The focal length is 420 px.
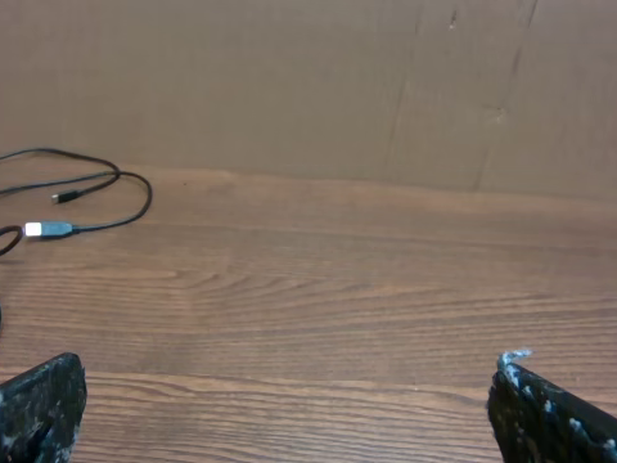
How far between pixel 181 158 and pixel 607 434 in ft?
1.980

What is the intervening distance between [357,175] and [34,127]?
0.470 meters

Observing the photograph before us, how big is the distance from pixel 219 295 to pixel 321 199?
0.758ft

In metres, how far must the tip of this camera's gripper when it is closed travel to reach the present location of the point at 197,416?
0.203

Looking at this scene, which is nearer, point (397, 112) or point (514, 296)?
point (514, 296)

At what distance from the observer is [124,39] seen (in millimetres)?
522

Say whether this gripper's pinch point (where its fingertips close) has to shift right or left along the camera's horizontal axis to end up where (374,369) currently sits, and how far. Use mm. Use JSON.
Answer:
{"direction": "right", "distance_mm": 54}

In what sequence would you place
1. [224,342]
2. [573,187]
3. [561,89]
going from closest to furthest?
[224,342] < [561,89] < [573,187]

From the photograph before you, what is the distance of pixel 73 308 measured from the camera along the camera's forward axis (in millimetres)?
337

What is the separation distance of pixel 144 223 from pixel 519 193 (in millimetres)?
543

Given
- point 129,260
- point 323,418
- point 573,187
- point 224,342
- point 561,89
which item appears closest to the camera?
point 323,418

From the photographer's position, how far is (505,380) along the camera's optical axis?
0.092 meters

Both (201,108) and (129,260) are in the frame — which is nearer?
(129,260)

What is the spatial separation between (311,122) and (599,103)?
405mm

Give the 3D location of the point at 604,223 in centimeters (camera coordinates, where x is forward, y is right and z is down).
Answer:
(58.7, 40.9, -1.2)

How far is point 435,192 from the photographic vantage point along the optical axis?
621mm

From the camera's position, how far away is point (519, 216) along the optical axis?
1.888 ft

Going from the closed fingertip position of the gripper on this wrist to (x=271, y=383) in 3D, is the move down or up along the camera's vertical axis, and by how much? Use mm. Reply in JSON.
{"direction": "down", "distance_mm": 74}

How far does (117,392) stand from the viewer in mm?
273

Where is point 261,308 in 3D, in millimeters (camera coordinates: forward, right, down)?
(362, -41, 66)

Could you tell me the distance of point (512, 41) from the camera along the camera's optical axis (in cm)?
55.0

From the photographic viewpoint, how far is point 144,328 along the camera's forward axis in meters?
0.326

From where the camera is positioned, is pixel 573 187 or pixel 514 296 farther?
pixel 573 187

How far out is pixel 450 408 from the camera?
295mm

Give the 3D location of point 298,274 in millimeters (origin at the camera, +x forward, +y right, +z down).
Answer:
(409, -10, 42)

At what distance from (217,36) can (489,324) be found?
457 millimetres

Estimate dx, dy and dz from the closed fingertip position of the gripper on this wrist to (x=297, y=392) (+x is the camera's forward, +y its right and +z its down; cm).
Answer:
(19.6, -0.3, 7.9)
